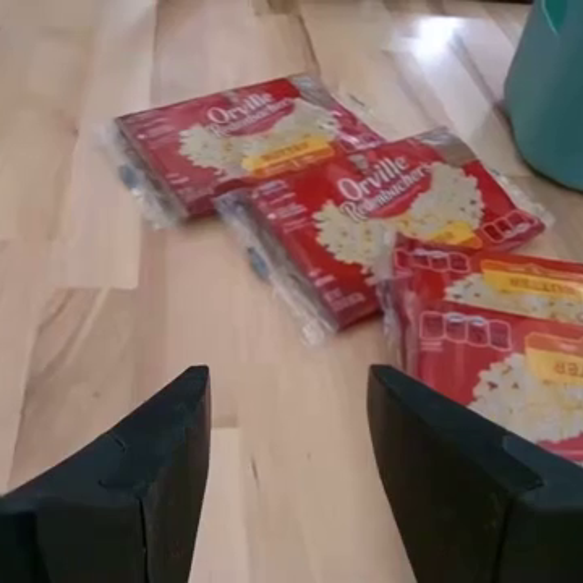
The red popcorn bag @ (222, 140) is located 10 inches from the end effector's fingertips.
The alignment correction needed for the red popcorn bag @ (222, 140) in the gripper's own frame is 1 inch left and 1 inch up.
